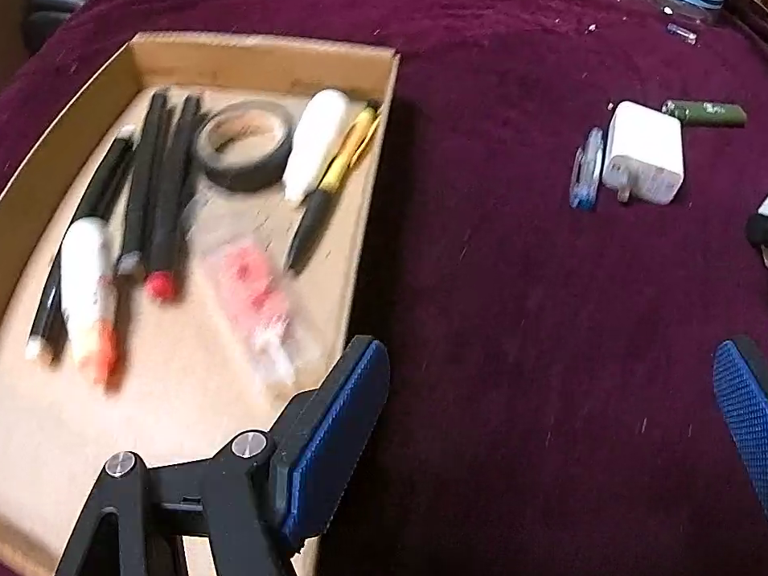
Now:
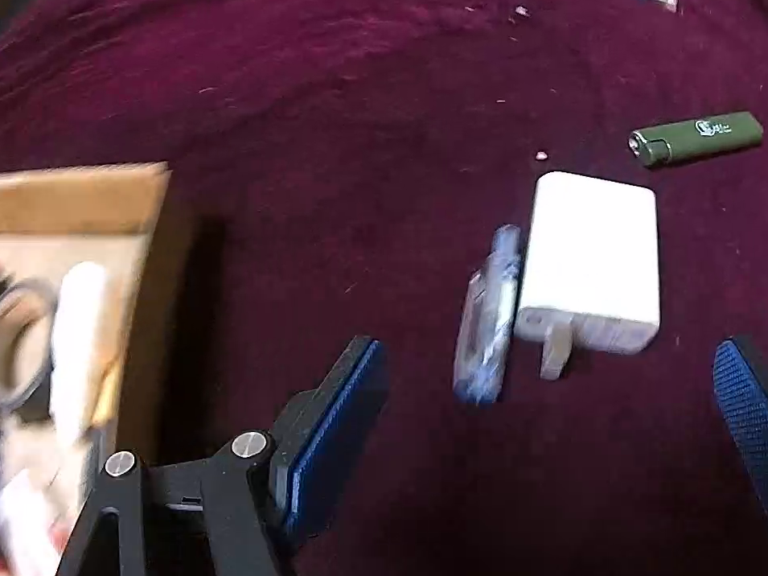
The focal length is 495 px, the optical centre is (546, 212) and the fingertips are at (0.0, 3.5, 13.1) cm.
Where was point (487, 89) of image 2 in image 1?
[574, 67]
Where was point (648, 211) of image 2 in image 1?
[678, 130]
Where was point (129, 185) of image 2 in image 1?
[367, 62]
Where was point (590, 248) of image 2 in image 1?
[647, 137]
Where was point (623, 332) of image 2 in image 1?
[662, 185]
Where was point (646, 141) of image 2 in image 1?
[673, 107]
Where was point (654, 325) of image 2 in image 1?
[679, 180]
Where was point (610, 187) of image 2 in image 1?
[658, 114]
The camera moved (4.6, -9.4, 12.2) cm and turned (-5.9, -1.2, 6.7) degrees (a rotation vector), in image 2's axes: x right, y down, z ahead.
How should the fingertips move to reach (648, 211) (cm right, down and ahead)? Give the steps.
Same point in image 1: (678, 130)
Lens distortion: small
Corrected for the turn = (678, 130) rotated by (5.9, 1.2, -6.7) degrees = (679, 60)
Shift in y = 60 - 211 = -151 px
Pixels from centre = 60 - 212 = -152 px
Depth = (focal length * move down - pixels from centre * move ahead) / shift = (495 * (-9.4) - (-152) * 12.2) / (-151) = (-4653 - (-1854.4)) / (-151) = -2798.6 / (-151) = 18.5 cm
Right of the camera = (x - centre x) * depth / focal length = (648 - 546) * 18.5 / 495 = 3.8 cm
Down from the camera = (y - centre y) * depth / focal length = (211 - 212) * 18.5 / 495 = 0.0 cm
From the fingertips = (right, down, depth) - fingertips = (3.8, 0.0, 18.5) - (0.0, 3.5, 13.1) = (3.8, -3.5, 5.4) cm
Between the fingers? no
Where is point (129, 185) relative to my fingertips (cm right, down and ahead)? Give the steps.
Same point in image 1: (367, 62)
Lens distortion: too large to triangulate
Depth by eye ~ 13.7 cm
Right of the camera ~ -15.8 cm
Down from the camera ~ -1.0 cm
From the fingertips = (right, down, depth) - fingertips = (-15.8, -1.0, 13.7) - (0.0, 3.5, 13.1) = (-15.8, -4.5, 0.6) cm
Between the fingers? no
